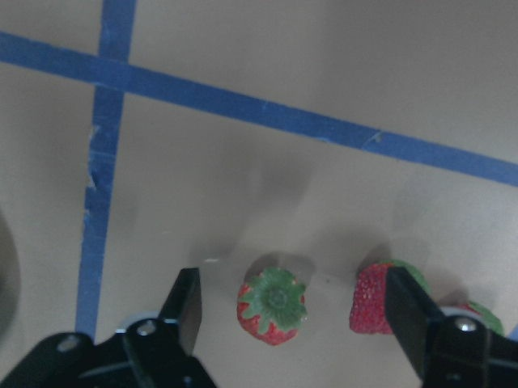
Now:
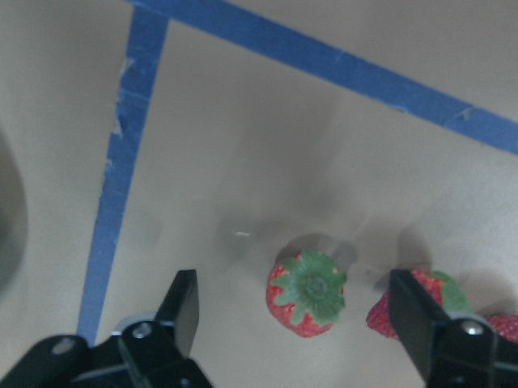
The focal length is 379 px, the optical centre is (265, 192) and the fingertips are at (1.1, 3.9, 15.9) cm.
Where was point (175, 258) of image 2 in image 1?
[154, 289]
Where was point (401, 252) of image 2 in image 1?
[353, 258]
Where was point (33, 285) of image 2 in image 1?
[28, 331]
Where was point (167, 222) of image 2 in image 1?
[142, 258]
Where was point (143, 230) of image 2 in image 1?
[123, 268]
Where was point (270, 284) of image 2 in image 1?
[238, 301]
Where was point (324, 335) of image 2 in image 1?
[291, 341]
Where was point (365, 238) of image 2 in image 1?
[318, 251]
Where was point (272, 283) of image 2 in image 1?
[239, 300]
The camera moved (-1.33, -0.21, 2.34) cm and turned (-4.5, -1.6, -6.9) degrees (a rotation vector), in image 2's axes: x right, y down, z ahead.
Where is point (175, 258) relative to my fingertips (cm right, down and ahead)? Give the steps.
In image 1: (154, 289)
Lens distortion: small
With the camera's turn undone = (154, 289) rotated by (4.5, 1.6, 6.9) degrees = (158, 244)
Parallax in x = 158 - 175 = -17 px
Pixels from centre = 158 - 265 = -107 px
Depth = (focal length * move right - pixels from centre * move ahead) / parallax = (379 * (-1.33) - (-107) * 2.34) / (-17) = (-504.07 - (-250.38)) / (-17) = -253.69 / (-17) = 14.9 cm
Right of the camera = (x - centre x) * depth / focal length = (175 - 265) * 14.9 / 379 = -3.5 cm
Down from the camera = (y - centre y) * depth / focal length = (258 - 192) * 14.9 / 379 = 2.6 cm
From the fingertips = (right, down, depth) - fingertips = (-3.5, 2.6, 14.9) - (1.1, 3.9, 15.9) = (-4.6, -1.3, -1.0) cm
If I closed now, would that point be between the fingertips? maybe
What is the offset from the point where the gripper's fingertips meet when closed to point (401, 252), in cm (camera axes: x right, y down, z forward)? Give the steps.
In image 1: (353, 258)
Lens distortion: small
With the camera's turn undone = (353, 258) rotated by (4.5, 1.6, 6.9) degrees = (356, 239)
Parallax in x = 356 - 401 = -45 px
Pixels from centre = 356 - 265 = 91 px
Depth = (focal length * move right - pixels from centre * move ahead) / parallax = (379 * (-1.33) - 91 * 2.34) / (-45) = (-504.07 - 212.94) / (-45) = -717.01 / (-45) = 15.9 cm
Right of the camera = (x - centre x) * depth / focal length = (401 - 265) * 15.9 / 379 = 5.7 cm
Down from the camera = (y - centre y) * depth / focal length = (252 - 192) * 15.9 / 379 = 2.5 cm
From the fingertips = (right, down, depth) - fingertips = (5.7, 2.5, 15.9) - (1.1, 3.9, 15.9) = (4.6, -1.4, 0.0) cm
If I closed now, would that point be between the fingertips? maybe
